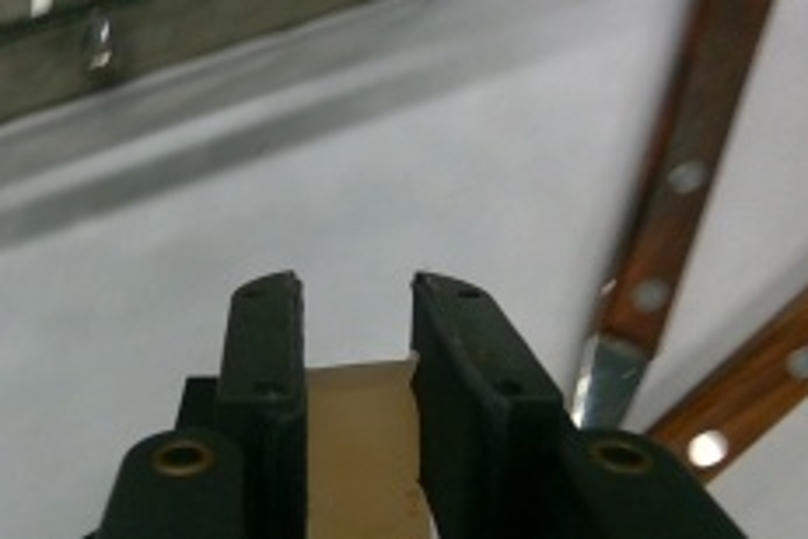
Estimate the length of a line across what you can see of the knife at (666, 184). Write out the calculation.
Actual size ≈ 1.3 cm
Endpoints: (641, 177), (705, 197)
Apparent size = √((705 - 641)² + (197 - 177)²) = 67 px
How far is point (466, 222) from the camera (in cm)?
15.8
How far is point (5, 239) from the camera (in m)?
0.15
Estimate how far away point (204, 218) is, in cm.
15.4
